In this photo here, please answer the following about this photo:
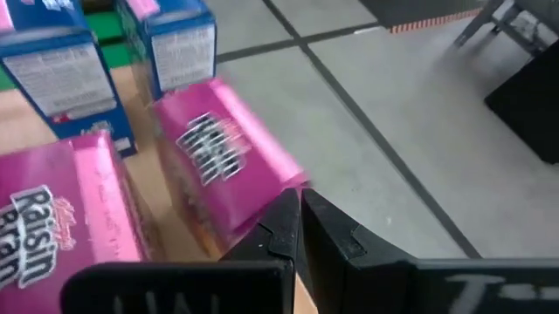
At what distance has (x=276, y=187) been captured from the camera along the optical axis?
113 millimetres

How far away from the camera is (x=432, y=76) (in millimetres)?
2029

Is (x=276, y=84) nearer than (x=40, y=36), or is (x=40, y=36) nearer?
(x=40, y=36)

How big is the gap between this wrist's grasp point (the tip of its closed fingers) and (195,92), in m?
0.07

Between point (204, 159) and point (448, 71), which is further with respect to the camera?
point (448, 71)

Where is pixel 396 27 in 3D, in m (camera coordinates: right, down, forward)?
(0.946, -1.020, 2.243)

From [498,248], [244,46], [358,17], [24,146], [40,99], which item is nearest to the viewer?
[40,99]

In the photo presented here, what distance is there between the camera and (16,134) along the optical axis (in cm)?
22.6

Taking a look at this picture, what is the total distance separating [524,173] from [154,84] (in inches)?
86.44

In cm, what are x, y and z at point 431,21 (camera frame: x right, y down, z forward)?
(130.1, -114.3, 239.3)

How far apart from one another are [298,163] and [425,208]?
687mm

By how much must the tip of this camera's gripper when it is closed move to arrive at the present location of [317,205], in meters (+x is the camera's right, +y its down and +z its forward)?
(0.002, -0.003, -0.021)

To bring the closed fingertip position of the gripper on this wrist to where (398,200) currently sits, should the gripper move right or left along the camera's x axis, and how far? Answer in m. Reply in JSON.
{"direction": "right", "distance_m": 0.597}

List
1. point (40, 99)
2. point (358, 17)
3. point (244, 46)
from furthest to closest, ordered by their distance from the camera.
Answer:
point (358, 17)
point (244, 46)
point (40, 99)

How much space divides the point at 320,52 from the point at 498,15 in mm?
1551

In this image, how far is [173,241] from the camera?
0.22 meters

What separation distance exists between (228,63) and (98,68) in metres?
1.62

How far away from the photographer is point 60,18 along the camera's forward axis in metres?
0.14

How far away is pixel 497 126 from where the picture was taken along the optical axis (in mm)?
1878

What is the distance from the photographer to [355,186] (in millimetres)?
1419

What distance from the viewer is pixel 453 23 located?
8.129 ft

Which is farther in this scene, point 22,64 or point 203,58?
point 203,58

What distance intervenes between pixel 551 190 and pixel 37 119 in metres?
2.34

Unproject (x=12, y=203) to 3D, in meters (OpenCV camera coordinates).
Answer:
(-0.086, 0.016, 0.091)

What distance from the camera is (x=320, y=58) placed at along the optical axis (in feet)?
6.16

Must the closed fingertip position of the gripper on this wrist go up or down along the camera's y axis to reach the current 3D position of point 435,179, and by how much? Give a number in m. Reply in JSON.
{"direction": "down", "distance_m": 0.111}

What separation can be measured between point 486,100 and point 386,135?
950mm
